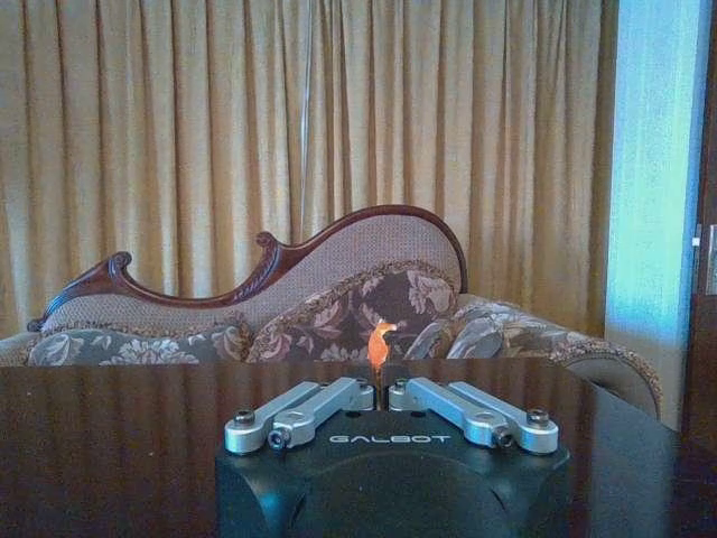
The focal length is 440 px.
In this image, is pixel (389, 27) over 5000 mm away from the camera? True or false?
false
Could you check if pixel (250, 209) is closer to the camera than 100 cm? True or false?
false
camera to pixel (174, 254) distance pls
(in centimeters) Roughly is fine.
218 cm
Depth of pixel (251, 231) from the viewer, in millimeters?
2217 mm
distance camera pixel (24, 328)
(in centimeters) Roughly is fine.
216 cm
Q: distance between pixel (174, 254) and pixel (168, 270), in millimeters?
83 mm
